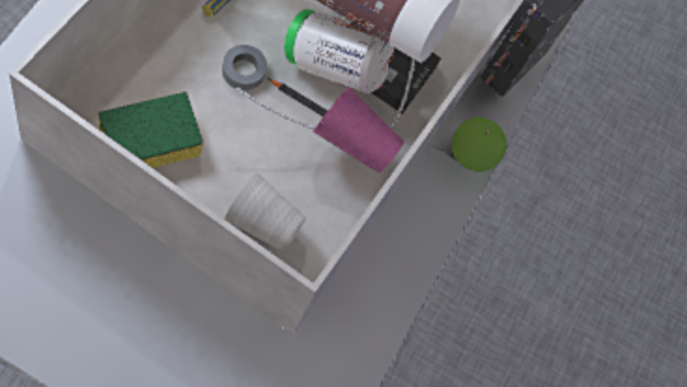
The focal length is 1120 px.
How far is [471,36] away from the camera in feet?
4.926

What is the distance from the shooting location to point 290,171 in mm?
1380

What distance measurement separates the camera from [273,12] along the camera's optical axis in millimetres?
1460

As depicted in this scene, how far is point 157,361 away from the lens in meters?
1.268

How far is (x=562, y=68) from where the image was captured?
2.580 meters

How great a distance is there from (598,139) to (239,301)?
4.653 feet

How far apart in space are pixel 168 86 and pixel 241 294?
28.4cm

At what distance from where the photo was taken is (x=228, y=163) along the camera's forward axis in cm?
136.9

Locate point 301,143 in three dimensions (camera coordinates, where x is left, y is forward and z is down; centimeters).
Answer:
(5.3, 139.7, -6.3)

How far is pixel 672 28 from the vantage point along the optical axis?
2678mm

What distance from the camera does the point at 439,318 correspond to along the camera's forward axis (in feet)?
7.546

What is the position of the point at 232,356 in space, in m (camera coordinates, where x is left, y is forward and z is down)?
(0.126, 1.286, 0.183)

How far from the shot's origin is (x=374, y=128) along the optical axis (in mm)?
1314

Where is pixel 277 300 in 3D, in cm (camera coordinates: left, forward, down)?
(7.3, 124.1, 11.6)
